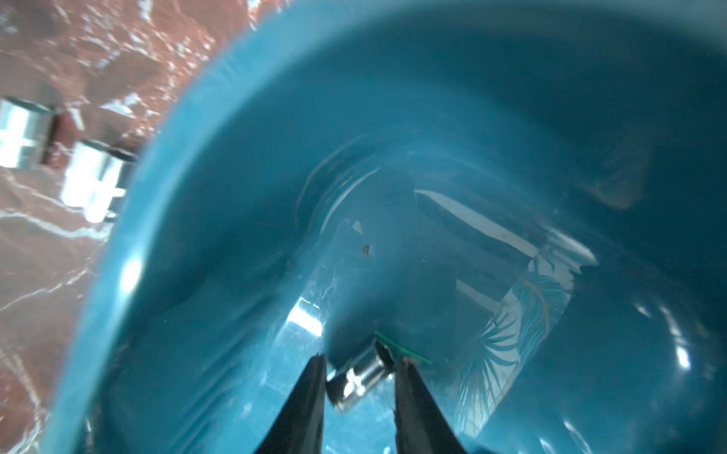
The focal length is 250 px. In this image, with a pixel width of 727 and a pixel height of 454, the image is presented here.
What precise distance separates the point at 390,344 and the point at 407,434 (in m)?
0.029

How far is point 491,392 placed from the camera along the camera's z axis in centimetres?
9.7

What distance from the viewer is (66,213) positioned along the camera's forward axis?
0.365 ft

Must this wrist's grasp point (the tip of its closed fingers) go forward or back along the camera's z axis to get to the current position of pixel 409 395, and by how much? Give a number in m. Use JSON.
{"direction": "back", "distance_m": 0.023}

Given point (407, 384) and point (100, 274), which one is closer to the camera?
point (407, 384)

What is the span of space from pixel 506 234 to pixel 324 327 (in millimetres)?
76

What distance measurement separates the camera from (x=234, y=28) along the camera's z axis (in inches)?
3.59

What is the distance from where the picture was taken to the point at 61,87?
0.103 meters

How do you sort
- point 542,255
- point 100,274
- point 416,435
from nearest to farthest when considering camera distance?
point 416,435 → point 542,255 → point 100,274

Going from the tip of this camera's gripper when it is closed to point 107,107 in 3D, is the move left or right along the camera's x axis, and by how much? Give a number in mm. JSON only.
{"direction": "left", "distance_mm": 100}

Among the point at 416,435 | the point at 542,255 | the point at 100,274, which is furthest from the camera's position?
the point at 100,274

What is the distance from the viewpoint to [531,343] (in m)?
0.095

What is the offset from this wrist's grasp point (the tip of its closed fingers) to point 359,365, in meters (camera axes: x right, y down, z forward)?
(0.000, -0.001, 0.001)

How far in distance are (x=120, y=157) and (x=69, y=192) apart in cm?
2.4

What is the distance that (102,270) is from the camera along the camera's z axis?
114 millimetres

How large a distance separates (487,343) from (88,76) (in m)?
0.183

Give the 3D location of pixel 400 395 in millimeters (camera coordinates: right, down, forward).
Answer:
(13, 50, 80)

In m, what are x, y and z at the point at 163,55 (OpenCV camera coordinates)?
(-0.073, -0.059, 0.096)

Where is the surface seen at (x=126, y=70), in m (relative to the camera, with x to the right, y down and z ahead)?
(-0.089, -0.055, 0.098)

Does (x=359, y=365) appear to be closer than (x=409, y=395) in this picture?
No

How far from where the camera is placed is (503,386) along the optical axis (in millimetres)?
97

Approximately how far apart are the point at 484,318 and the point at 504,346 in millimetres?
13

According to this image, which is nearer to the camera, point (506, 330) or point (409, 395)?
point (409, 395)

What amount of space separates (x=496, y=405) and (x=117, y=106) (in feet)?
0.601

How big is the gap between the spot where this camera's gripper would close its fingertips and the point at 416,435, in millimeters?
35

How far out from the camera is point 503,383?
9.7 cm

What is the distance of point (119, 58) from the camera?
0.098 m
